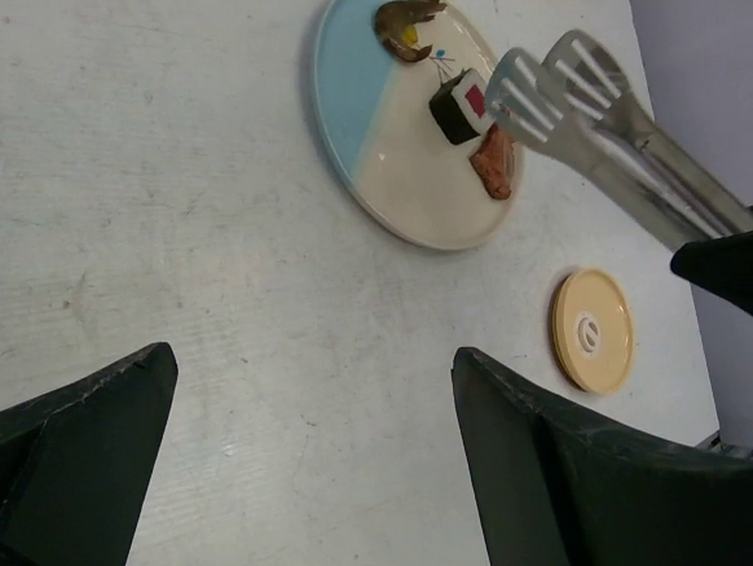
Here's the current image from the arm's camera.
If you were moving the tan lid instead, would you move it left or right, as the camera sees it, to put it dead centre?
left

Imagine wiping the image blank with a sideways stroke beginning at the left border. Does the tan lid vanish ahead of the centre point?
no

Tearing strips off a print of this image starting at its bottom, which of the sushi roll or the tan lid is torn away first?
the tan lid

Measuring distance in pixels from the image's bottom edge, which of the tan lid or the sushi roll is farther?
the sushi roll

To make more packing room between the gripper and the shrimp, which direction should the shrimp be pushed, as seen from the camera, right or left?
right

